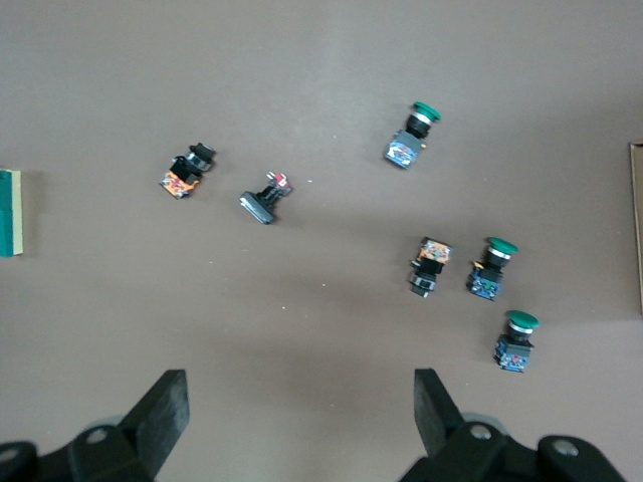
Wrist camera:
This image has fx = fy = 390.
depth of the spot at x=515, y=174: 50.9 cm.
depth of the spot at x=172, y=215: 54.6 cm.
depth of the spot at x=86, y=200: 54.9 cm.
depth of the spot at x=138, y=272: 56.6 cm.
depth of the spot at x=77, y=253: 56.6 cm.
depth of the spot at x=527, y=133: 49.8 cm.
